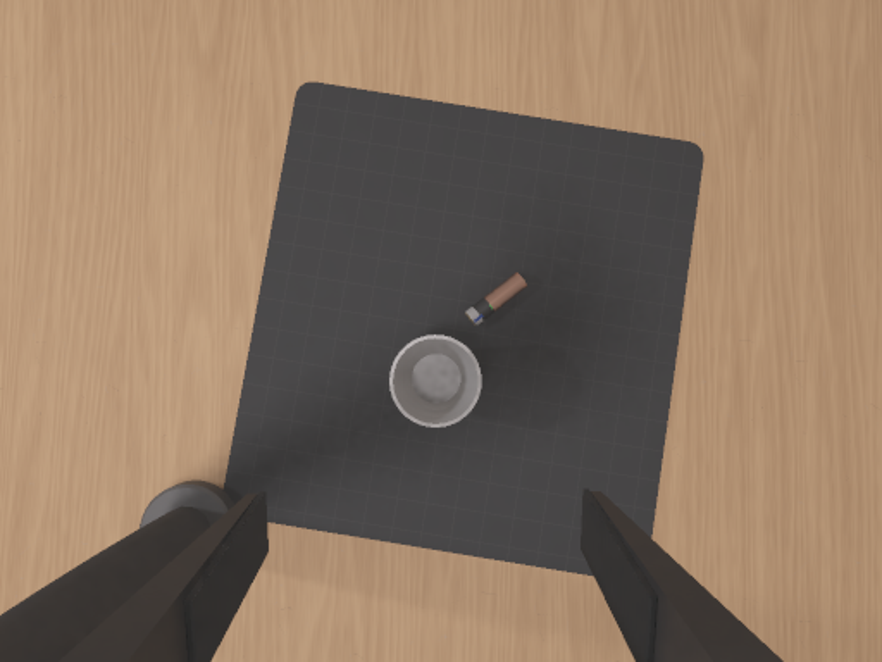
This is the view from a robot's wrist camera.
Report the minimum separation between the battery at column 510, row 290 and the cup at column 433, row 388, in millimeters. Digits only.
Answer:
36
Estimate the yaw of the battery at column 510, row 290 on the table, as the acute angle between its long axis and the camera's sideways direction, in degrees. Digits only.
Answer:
38
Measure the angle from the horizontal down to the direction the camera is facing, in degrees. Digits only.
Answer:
87
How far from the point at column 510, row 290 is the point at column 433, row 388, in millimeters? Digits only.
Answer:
124
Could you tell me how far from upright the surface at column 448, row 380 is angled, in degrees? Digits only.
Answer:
89
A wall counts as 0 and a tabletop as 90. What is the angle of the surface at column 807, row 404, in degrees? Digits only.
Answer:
90
